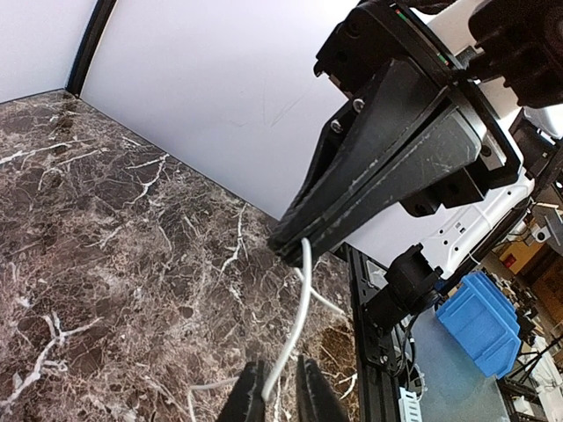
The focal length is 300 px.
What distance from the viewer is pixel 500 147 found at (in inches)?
4.05

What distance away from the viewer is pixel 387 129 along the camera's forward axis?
0.091 m

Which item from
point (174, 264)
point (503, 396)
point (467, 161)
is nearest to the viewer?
point (467, 161)

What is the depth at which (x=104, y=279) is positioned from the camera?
27.1 cm

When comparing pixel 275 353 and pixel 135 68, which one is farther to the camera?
pixel 135 68

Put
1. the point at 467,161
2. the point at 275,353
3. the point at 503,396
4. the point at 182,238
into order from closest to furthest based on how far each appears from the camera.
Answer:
1. the point at 467,161
2. the point at 275,353
3. the point at 182,238
4. the point at 503,396

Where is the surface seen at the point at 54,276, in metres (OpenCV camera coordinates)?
(-0.214, 0.062, 0.236)

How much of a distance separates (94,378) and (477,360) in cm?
69.3

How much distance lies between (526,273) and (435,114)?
5.273m

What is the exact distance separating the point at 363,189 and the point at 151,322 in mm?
258

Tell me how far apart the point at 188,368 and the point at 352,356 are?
23.8 cm

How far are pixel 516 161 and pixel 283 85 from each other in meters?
0.487

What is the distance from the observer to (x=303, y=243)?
0.093 meters

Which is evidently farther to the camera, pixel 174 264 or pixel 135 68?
pixel 135 68

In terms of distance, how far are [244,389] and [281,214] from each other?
0.578 m

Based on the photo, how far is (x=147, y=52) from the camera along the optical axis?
0.519 metres

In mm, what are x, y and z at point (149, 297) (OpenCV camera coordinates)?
(-131, 89, 289)

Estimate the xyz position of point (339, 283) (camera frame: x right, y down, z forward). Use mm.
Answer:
(115, 125, 515)

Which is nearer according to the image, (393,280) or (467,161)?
(467,161)

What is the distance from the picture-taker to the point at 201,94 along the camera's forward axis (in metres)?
0.550

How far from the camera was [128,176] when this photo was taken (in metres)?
0.420

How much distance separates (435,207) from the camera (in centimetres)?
14.2

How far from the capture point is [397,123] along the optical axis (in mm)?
91
